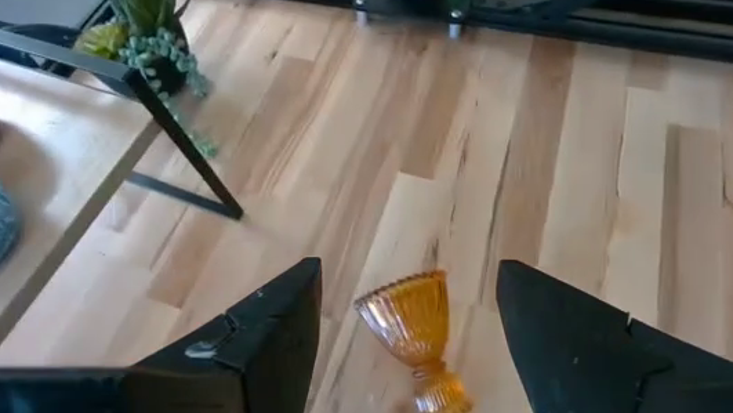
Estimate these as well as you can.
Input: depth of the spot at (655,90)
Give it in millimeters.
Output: Roughly 431 mm.
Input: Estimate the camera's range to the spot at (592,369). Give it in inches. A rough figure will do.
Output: Maybe 3 in.
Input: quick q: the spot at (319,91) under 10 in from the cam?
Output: no
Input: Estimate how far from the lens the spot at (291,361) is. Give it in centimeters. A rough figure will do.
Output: That's 8 cm.
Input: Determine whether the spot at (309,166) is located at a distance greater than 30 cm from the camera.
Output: yes
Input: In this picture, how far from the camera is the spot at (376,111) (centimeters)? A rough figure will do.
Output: Roughly 45 cm.
